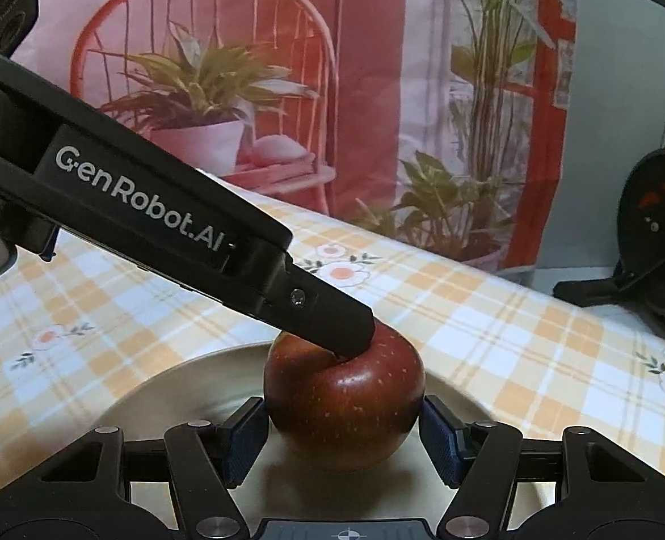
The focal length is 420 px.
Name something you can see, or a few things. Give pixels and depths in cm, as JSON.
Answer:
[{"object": "red printed backdrop", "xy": [278, 78], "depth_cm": 59.4}, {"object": "beige plate", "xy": [176, 396], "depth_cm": 19.2}]

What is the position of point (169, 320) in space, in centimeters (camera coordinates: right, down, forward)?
(-11.3, 3.4, 27.7)

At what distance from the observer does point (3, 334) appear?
0.846 feet

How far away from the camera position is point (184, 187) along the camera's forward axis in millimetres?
78

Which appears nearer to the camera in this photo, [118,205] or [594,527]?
[594,527]

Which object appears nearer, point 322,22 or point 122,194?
point 122,194

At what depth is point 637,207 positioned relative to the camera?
3.363 ft

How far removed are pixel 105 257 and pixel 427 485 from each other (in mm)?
340

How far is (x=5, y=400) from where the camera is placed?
201 mm

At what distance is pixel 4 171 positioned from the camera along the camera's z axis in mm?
55

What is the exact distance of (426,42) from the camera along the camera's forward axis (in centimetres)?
62.1

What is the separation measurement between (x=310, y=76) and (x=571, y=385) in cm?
56.3

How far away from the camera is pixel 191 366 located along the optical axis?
0.200 m

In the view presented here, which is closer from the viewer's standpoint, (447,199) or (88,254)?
(88,254)

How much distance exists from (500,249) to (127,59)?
795 mm

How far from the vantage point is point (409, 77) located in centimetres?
64.9

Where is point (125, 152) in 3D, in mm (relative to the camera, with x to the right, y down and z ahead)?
(-38, -22, 69)

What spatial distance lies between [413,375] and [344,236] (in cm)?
26.9
